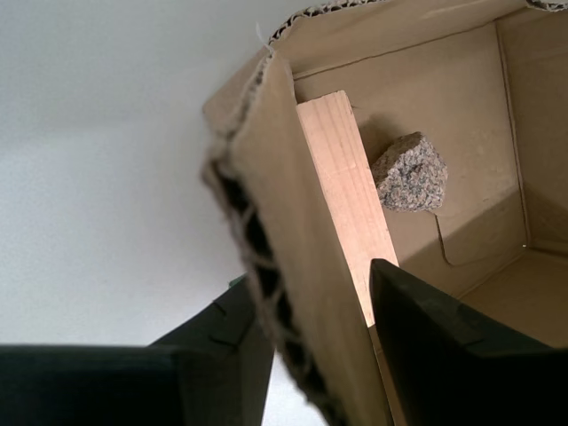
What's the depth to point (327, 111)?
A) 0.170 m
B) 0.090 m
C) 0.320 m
A
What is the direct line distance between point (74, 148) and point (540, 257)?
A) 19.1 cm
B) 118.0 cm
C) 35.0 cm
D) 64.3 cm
C
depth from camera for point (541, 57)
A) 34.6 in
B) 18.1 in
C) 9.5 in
C
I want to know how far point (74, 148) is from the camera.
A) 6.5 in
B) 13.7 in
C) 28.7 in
A
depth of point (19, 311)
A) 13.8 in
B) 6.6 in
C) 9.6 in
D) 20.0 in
B
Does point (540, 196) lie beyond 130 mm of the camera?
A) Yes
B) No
A
